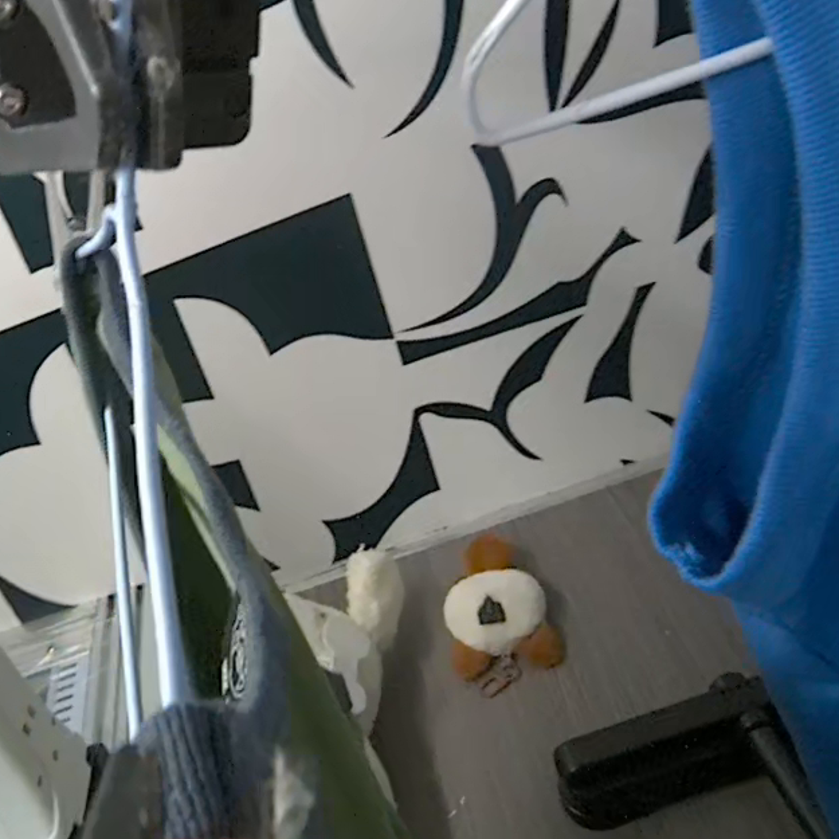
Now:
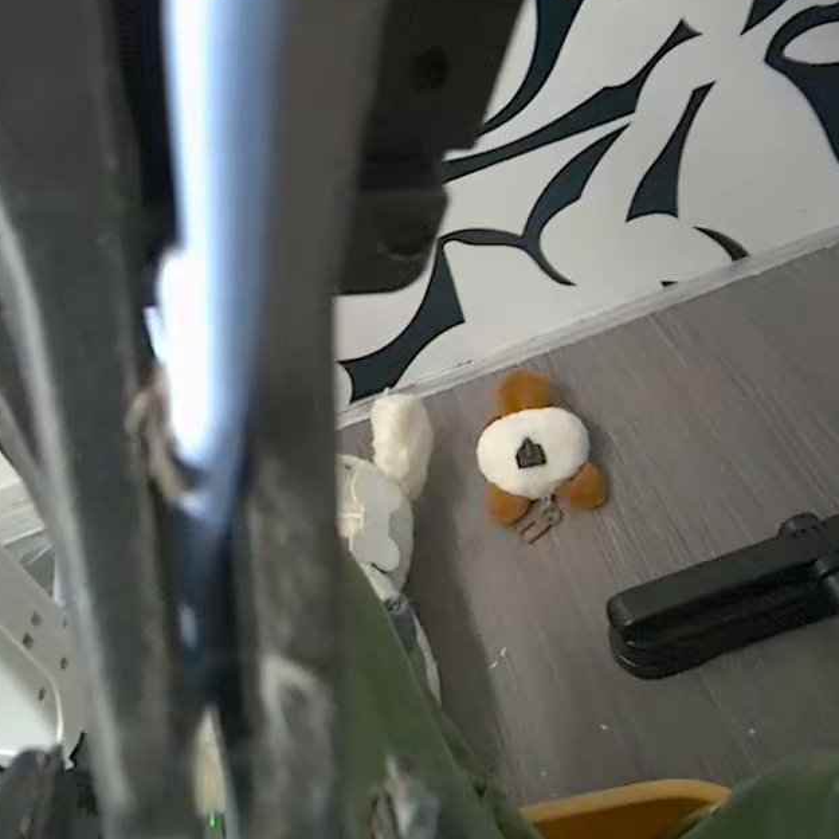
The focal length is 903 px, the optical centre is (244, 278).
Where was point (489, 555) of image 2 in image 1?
[452, 708]
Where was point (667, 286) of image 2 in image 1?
[626, 464]
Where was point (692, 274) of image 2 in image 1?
[647, 454]
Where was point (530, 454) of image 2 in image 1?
[491, 611]
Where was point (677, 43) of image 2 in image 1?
[619, 247]
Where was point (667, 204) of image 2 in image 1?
[621, 388]
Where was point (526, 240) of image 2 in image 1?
[495, 415]
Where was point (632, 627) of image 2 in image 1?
[576, 774]
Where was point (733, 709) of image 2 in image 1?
out of view
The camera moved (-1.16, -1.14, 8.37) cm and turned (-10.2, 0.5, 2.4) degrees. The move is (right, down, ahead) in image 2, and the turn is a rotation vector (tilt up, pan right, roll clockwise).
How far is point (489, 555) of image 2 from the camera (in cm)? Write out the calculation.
Match in image 1: (452, 708)
Lens distortion: small, but non-square pixels can throw off triangulation
Estimated depth ≈ 60.5 cm
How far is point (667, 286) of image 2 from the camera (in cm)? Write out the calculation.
Match in image 1: (626, 464)
Lens distortion: small, but non-square pixels can throw off triangulation
Estimated depth ≈ 76.5 cm
